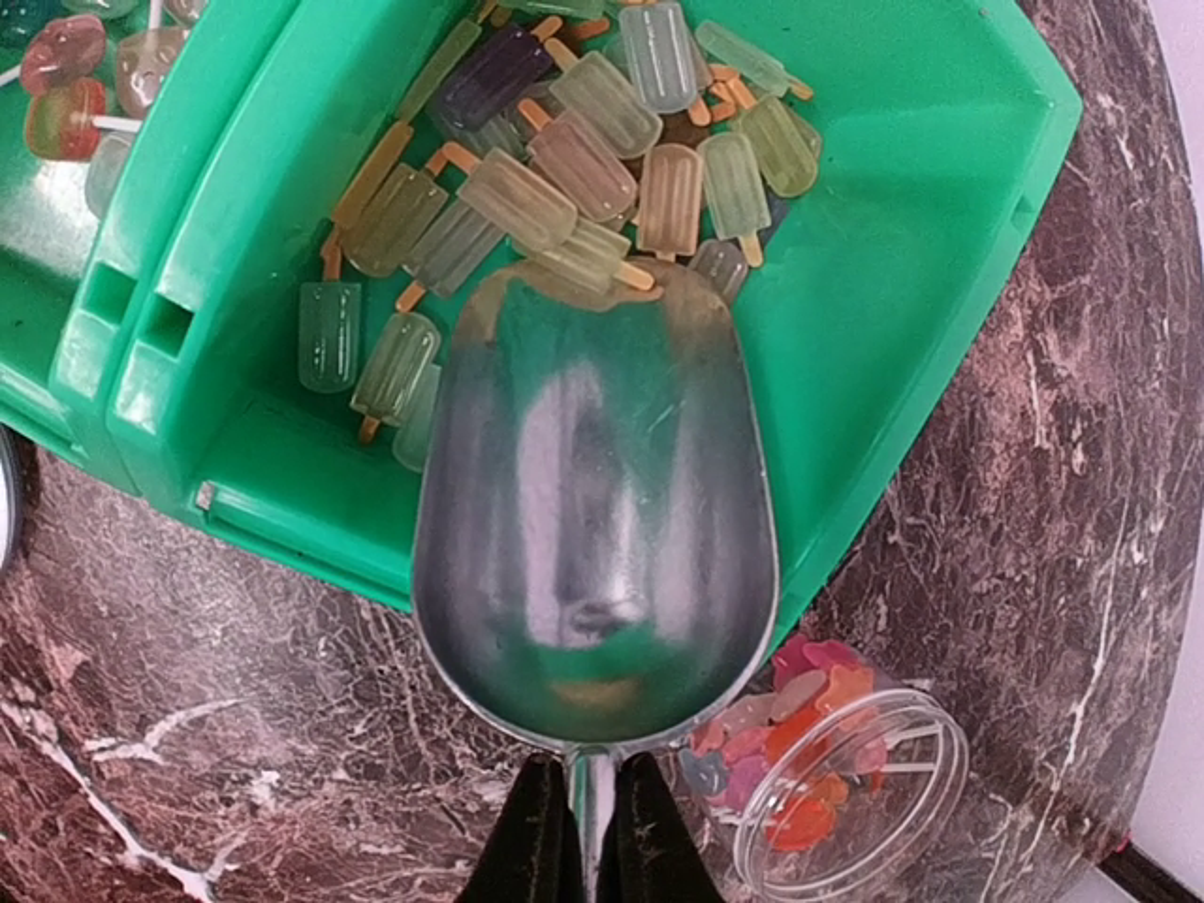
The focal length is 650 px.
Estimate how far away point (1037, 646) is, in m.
0.26
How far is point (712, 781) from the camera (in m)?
0.20
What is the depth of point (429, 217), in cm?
14.1
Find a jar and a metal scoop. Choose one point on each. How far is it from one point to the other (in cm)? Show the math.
Jar: at (830, 776), depth ≈ 18.2 cm
Metal scoop: at (595, 555), depth ≈ 10.0 cm
Offset in the image plane ≈ 11.9 cm
Depth offset = 18.2 − 10.0 = 8.2 cm
Total distance = √(offset in the image plane² + depth offset²) = √(11.9² + 8.2²) = 14.5 cm
